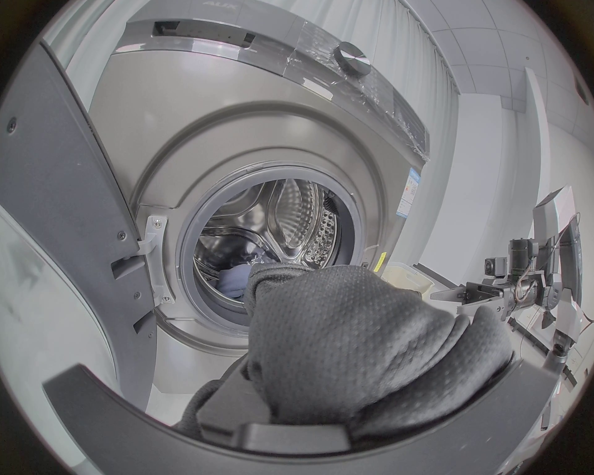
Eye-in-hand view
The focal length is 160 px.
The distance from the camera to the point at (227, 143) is 0.153 m.
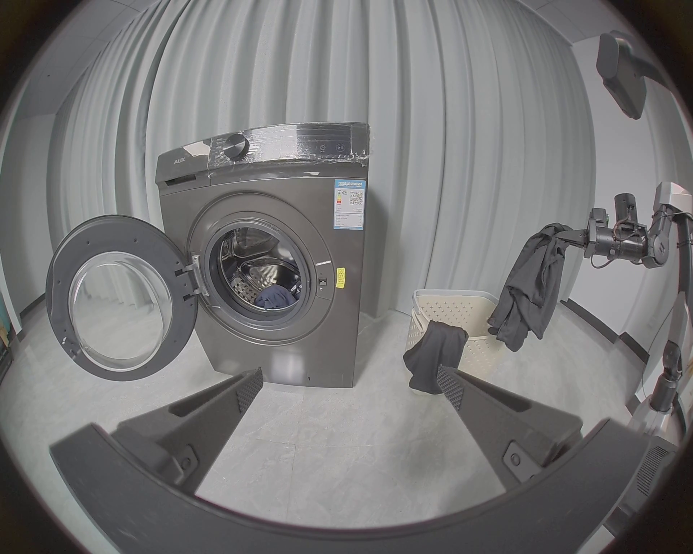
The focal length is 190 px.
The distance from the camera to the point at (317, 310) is 0.504 m.
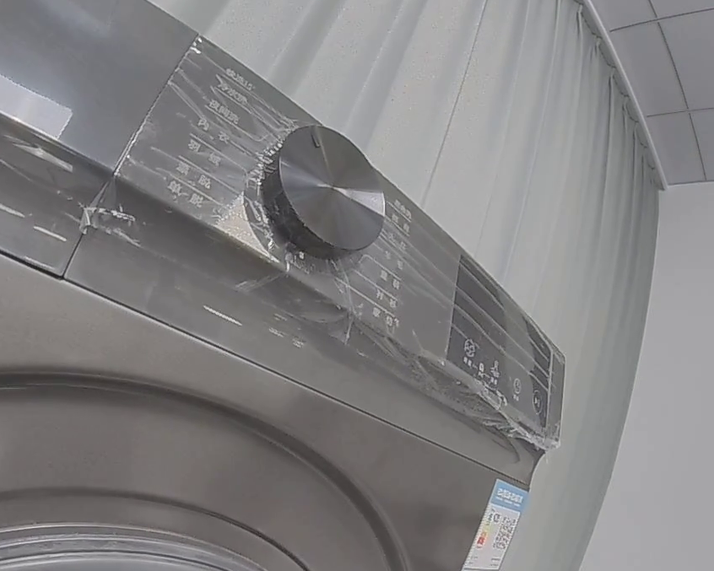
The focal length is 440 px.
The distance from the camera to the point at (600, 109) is 1.968 m.
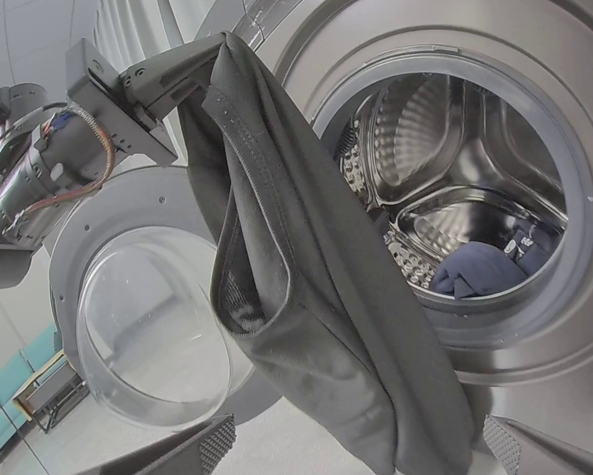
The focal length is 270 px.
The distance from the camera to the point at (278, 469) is 0.507 m.
